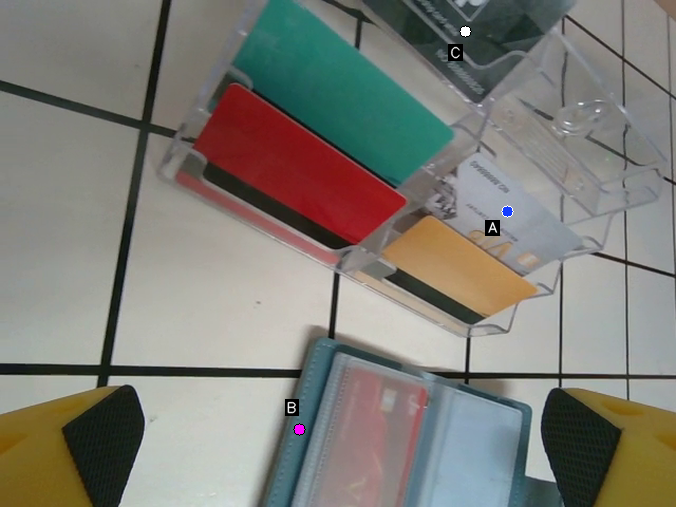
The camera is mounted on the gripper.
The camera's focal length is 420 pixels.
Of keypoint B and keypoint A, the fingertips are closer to keypoint B.
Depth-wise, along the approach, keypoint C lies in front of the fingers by 11 centimetres.
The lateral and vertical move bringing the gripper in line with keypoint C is 5 centimetres right and 8 centimetres up.
